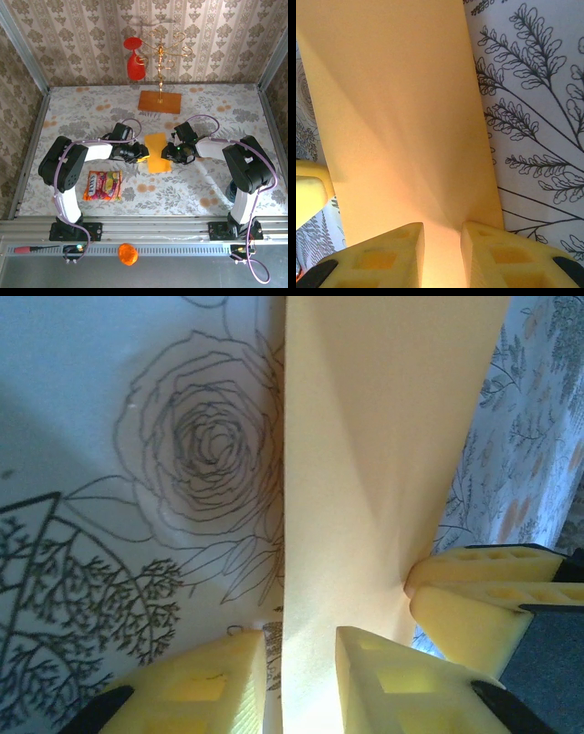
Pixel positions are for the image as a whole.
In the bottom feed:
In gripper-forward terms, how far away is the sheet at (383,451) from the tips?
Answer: Approx. 4.1 centimetres.
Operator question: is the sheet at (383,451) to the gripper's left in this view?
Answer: No.
